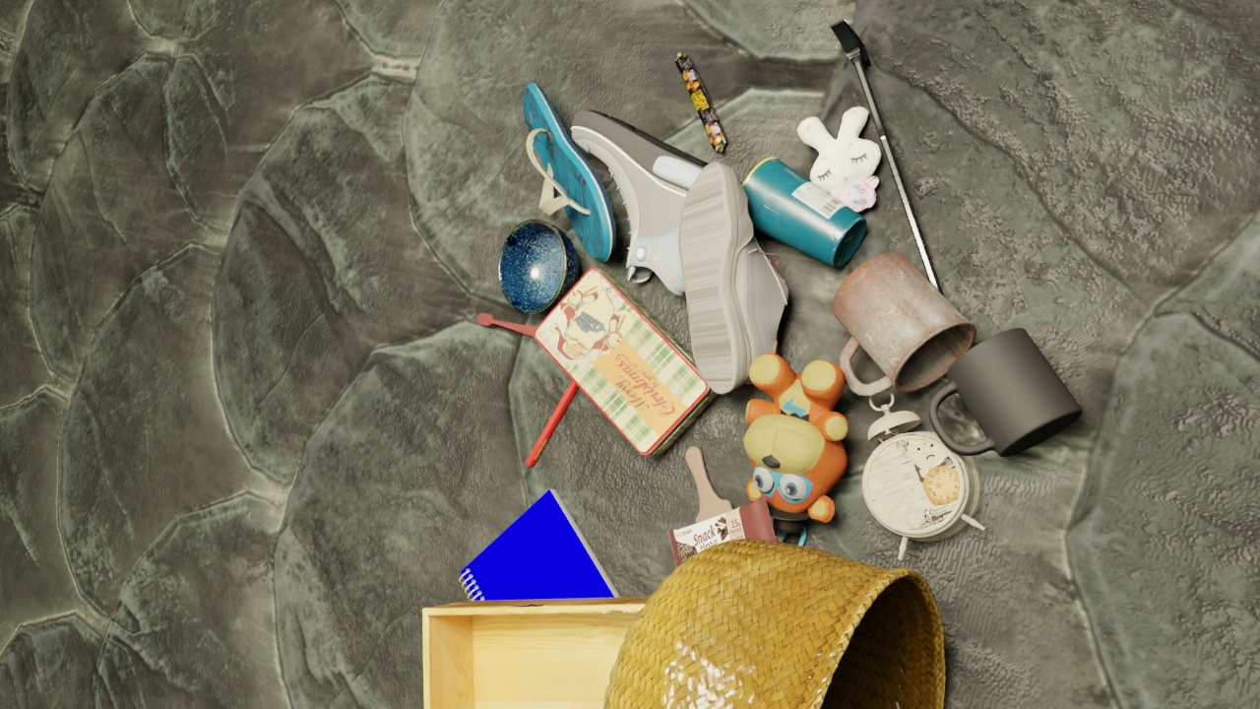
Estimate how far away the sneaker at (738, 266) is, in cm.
94.3
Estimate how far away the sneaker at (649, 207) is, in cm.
105.4
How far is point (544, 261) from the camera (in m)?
1.08
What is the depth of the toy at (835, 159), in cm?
94.7
